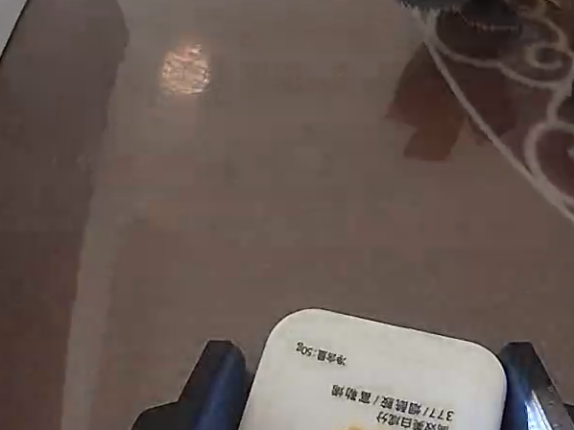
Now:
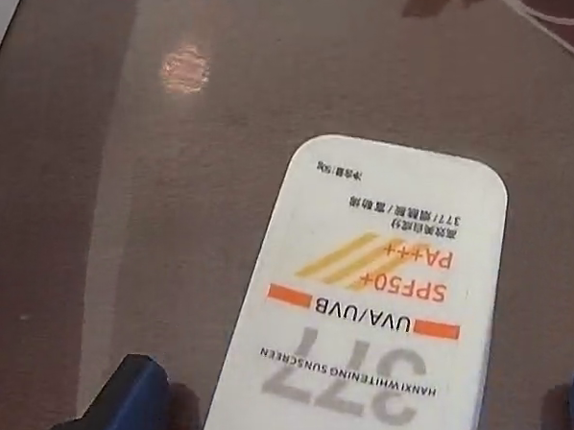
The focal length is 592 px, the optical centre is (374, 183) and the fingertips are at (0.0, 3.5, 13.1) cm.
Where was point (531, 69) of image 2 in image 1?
[556, 255]
